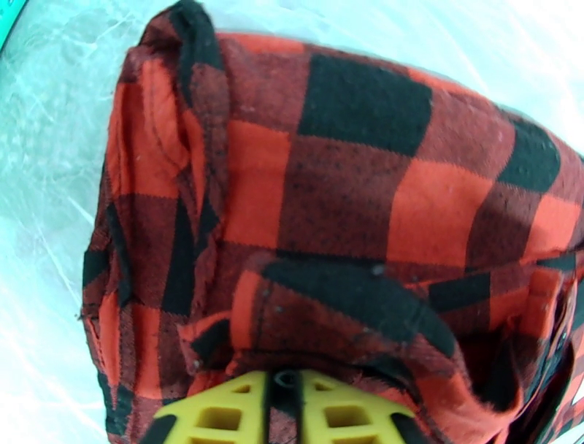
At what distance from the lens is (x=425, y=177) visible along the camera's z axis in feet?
0.305

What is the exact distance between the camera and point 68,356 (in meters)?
0.103

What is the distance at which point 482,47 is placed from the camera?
0.344 ft

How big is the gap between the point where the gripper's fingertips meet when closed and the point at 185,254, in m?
0.054

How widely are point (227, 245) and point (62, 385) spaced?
119 millimetres

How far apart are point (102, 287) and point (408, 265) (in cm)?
11.1

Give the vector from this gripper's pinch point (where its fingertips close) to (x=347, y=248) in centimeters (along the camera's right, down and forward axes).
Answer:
(1.8, -4.2, 1.0)

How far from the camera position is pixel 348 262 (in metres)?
0.101

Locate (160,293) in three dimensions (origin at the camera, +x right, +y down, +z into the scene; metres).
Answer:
(-0.042, 0.022, 0.096)

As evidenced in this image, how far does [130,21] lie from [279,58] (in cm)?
7.8

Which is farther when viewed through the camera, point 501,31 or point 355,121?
point 501,31

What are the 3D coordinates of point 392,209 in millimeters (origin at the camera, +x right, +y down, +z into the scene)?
(36, -7, 98)

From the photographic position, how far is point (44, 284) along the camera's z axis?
0.099 m

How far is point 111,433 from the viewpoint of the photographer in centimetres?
10.2

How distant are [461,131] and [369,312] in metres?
0.067

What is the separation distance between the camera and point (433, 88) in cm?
7.9

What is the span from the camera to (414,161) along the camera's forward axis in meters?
0.090

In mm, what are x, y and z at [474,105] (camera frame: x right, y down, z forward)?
(64, -42, 82)

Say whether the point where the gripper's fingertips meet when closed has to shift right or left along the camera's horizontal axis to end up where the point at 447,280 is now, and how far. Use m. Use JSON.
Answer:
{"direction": "right", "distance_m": 0.060}

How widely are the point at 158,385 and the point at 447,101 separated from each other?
14.0cm

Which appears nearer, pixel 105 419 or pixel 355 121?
pixel 355 121

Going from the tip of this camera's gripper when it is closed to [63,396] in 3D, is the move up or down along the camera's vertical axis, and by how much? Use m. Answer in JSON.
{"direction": "down", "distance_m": 0.037}

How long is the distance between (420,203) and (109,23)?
0.486 ft

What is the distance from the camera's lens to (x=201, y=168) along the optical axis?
3.48 inches

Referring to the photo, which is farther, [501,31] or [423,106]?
[501,31]
